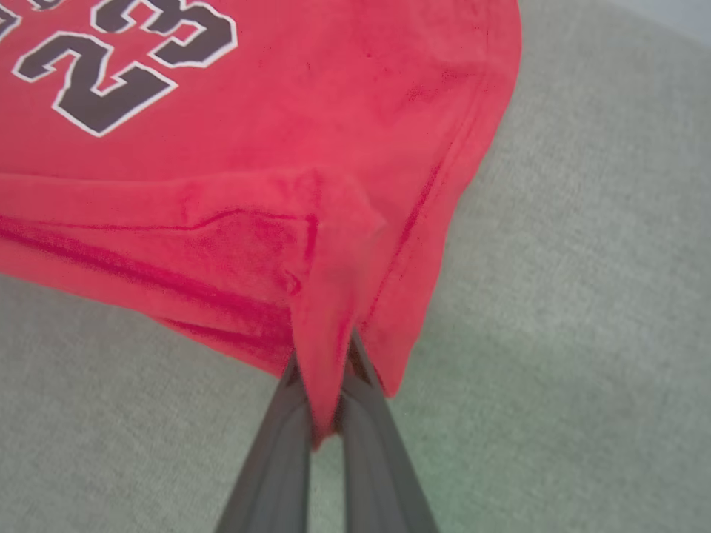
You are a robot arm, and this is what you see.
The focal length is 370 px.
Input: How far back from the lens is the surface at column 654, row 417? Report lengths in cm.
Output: 15.8 cm
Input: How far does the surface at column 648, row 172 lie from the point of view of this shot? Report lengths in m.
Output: 0.191 m
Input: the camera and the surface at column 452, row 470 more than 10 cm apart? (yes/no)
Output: yes
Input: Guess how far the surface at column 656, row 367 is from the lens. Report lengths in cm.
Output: 16.3 cm
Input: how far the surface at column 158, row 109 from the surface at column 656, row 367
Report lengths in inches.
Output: 9.5 in
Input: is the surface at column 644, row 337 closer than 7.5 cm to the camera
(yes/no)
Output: no
